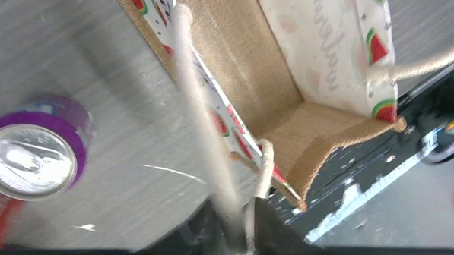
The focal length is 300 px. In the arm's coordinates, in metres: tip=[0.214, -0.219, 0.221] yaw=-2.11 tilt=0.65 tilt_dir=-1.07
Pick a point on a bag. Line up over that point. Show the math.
Bag: pixel (301, 96)
Going straight down, the gripper lands at: (169, 123)
Error right in the image ≈ 0.166 m
Error up in the image ≈ 0.026 m
Image right, in the arm's axes = (cos(yaw), sin(yaw)) = (cos(-2.11), sin(-2.11)) = (-0.513, -0.858)
Image up, in the arm's axes = (-sin(yaw), cos(yaw)) = (0.858, -0.513)
Move = error right × image right + error up × image up = 0.166 × (-0.513, -0.858) + 0.026 × (0.858, -0.513) = (-0.063, -0.156) m
Target = tip + move = (0.214, -0.219) + (-0.063, -0.156) = (0.151, -0.375) m
Distance to move = √((-0.063)² + (-0.156)²) = 0.168 m
Already lined up (within 0.02 m)? 0.168 ≥ 0.02, so no
